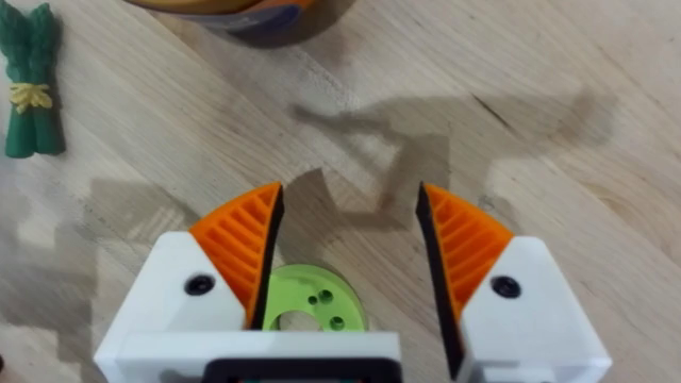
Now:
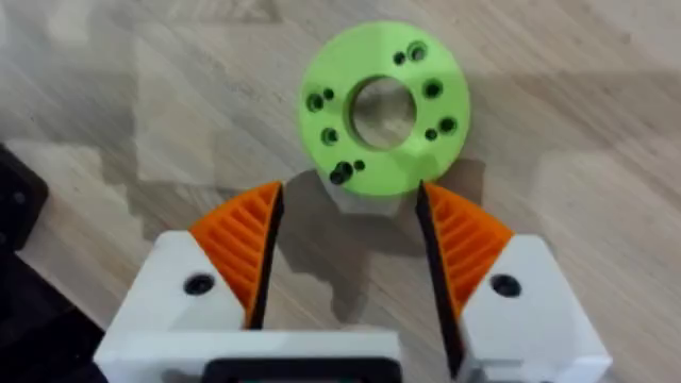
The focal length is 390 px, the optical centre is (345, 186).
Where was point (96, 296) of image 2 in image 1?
out of view
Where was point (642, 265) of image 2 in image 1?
out of view
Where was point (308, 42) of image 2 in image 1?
hidden
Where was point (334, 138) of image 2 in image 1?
hidden
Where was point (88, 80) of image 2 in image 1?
[52, 276]
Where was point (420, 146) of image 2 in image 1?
hidden
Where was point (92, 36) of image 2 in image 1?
[57, 242]
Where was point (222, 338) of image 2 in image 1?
on the gripper
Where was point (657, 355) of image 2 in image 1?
out of view
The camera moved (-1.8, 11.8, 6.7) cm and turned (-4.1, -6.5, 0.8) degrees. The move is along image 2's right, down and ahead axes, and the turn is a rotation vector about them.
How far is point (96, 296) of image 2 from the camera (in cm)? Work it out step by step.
In image 1: out of view, so can't triangulate
Estimated depth: about 29.1 cm
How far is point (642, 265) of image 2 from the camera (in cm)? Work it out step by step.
In image 1: out of view, so can't triangulate
Estimated depth: about 20.5 cm
